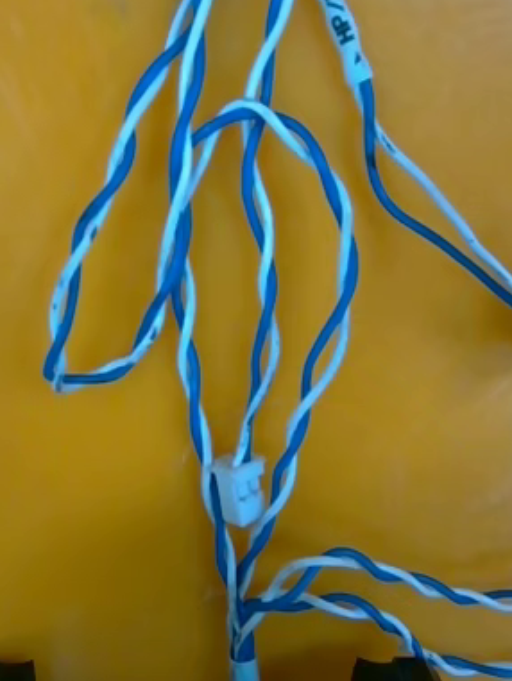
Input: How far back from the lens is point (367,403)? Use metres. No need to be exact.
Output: 0.09 m
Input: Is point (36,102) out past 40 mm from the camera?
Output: yep
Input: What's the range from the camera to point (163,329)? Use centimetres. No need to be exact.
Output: 9 cm
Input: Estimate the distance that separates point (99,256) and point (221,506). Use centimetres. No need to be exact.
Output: 4 cm
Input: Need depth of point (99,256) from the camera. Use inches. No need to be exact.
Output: 3 in
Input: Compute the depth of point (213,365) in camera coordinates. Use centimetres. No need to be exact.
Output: 9 cm
